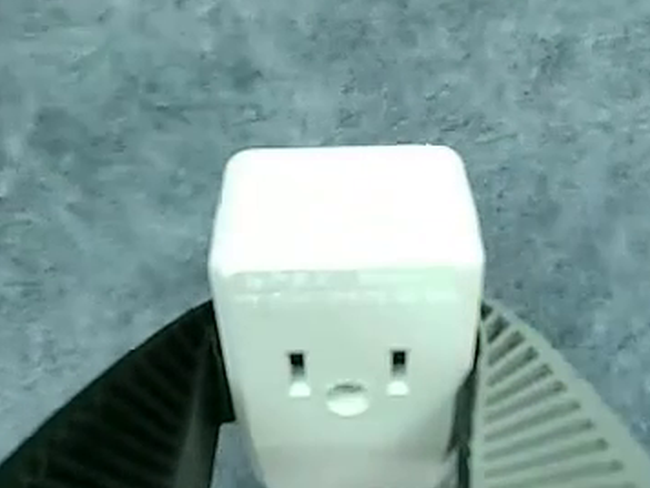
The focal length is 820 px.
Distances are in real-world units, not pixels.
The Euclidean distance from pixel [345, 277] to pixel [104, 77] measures 5.8 centimetres.
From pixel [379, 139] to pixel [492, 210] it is 2.4 centimetres.
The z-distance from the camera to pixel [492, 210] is 14.4 centimetres.
